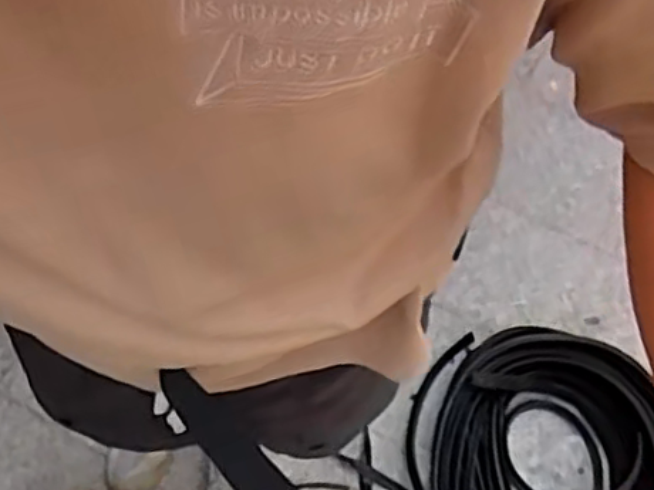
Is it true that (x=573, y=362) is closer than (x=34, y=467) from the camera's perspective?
No

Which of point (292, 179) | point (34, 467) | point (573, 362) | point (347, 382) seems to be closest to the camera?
point (292, 179)

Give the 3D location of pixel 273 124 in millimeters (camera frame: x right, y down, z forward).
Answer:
(-19, -42, 287)

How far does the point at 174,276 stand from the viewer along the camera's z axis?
1.222 ft

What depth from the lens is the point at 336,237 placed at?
1.253 feet

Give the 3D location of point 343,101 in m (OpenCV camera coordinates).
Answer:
(0.005, -0.048, 0.284)

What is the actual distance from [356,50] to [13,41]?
0.359 feet

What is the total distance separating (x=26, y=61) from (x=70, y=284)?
0.135 m

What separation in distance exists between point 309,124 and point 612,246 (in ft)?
5.545

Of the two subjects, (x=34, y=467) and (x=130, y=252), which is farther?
(x=34, y=467)

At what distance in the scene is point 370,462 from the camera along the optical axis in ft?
5.013

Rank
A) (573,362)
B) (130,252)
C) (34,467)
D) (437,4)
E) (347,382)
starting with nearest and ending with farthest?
(437,4) < (130,252) < (347,382) < (34,467) < (573,362)

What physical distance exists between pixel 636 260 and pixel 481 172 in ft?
0.338

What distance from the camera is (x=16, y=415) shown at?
59.39 inches

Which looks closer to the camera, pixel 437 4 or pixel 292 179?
pixel 437 4

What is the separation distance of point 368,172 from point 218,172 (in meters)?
0.063

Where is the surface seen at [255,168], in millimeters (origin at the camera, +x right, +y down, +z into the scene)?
(-27, -28, 307)

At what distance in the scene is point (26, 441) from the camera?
1481 millimetres

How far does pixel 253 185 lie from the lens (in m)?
0.317

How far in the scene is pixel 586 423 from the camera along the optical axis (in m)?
1.588

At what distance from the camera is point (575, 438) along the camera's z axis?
157.4 cm

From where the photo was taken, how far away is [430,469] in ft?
4.962

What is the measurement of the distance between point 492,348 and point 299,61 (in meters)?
1.438
